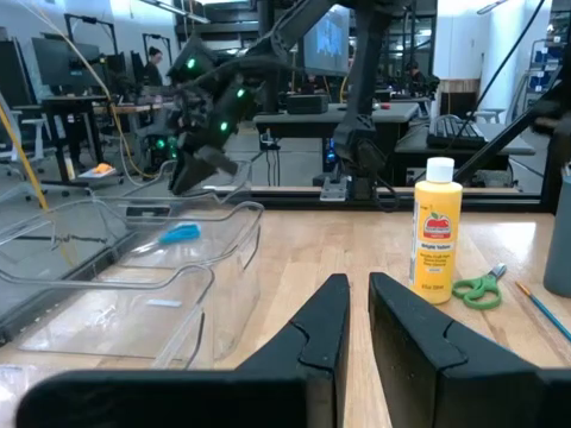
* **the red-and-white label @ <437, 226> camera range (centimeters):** 39
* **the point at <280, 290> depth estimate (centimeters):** 49
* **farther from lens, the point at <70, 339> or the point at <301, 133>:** point at <301, 133>
